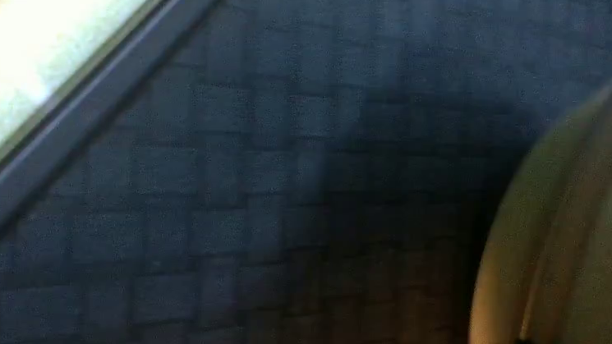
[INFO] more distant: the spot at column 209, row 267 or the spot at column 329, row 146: The spot at column 329, row 146
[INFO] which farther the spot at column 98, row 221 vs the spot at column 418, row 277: The spot at column 418, row 277
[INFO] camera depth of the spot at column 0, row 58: 10.7 centimeters
